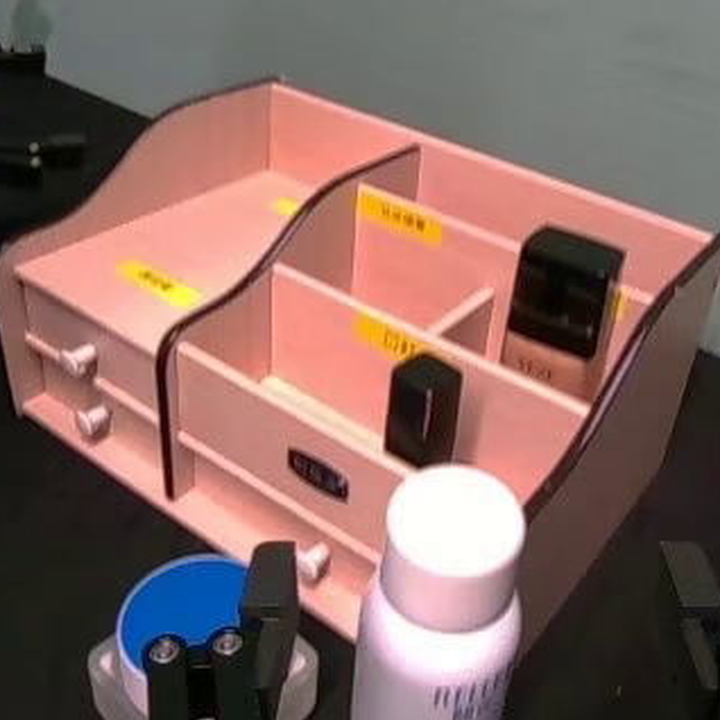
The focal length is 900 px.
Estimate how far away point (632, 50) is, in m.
0.54
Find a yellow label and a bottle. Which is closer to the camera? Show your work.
Yellow label: at (404, 218), depth: about 42.2 cm
Bottle: at (438, 637), depth: about 22.1 cm
Depths: 22.1 < 42.2
Closer: bottle
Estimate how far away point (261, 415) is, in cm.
34.6
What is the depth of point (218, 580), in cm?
30.7
